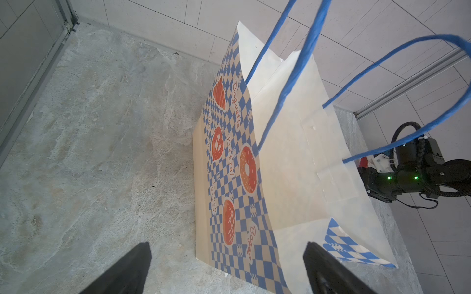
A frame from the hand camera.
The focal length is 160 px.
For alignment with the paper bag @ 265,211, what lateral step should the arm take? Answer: right: 3.2 cm
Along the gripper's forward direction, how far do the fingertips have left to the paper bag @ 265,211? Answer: 4.1 cm
